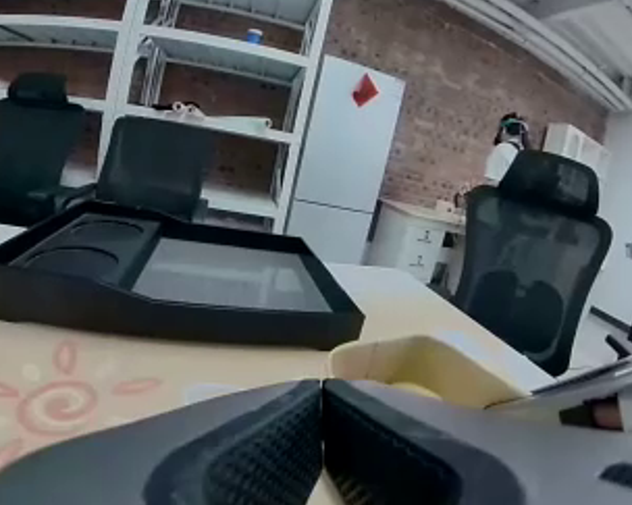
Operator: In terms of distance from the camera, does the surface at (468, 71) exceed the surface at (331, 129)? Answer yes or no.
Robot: yes
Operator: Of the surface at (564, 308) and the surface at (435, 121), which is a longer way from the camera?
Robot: surface at (435, 121)
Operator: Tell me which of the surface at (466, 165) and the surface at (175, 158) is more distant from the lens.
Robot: surface at (466, 165)
